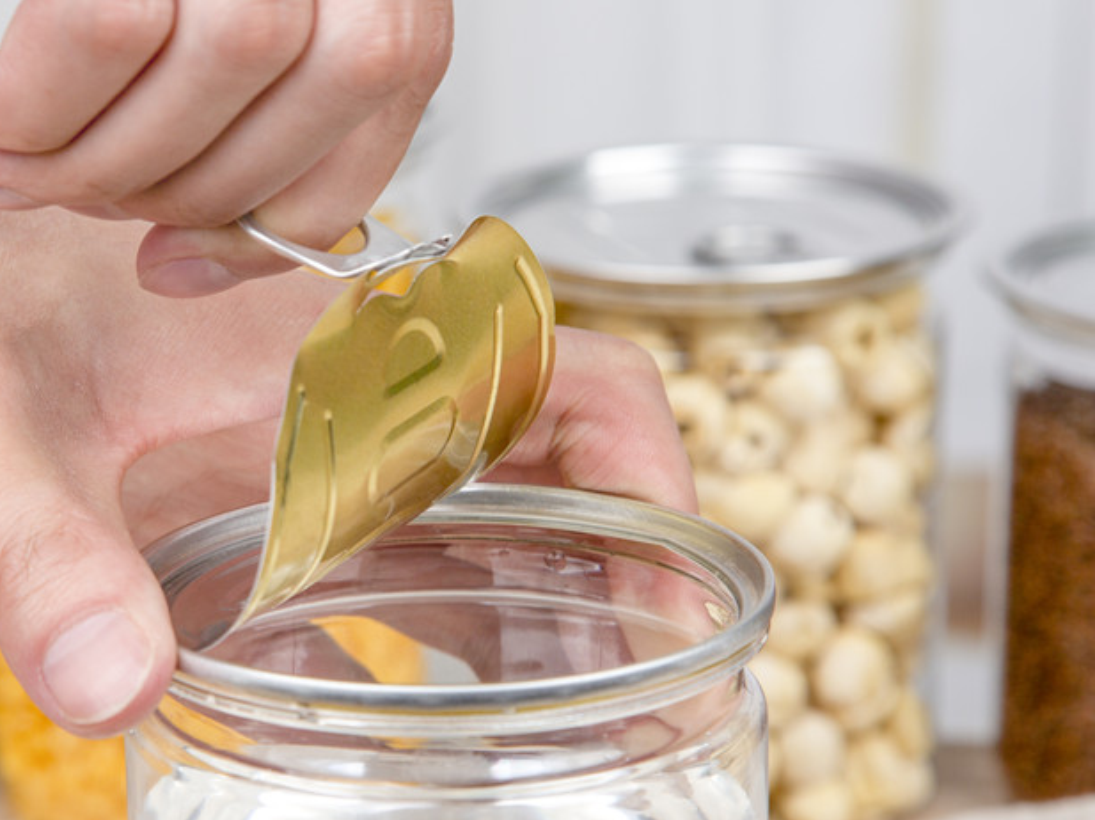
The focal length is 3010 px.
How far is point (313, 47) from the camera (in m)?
0.355
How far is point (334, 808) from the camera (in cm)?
36.7
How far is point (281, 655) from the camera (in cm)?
39.1
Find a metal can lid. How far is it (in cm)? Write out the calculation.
Position in the image: (723, 219)
Opposite edges: (481, 205), (961, 222)
Apparent span = sqrt((961 - 481)**2 + (222 - 205)**2) = 480 px
Real span ~ 8.7 cm
Depth = focal length * real span / apparent span = 3010 * 8.7 / 480 = 54.6 cm
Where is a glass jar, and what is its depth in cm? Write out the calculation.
Position in the image: (788, 421)
Opposite edges: (703, 144), (905, 810)
Apparent span = sqrt((905 - 703)**2 + (810 - 144)**2) = 696 px
Real span ~ 12.2 cm
Depth = focal length * real span / apparent span = 3010 * 12.2 / 696 = 52.8 cm
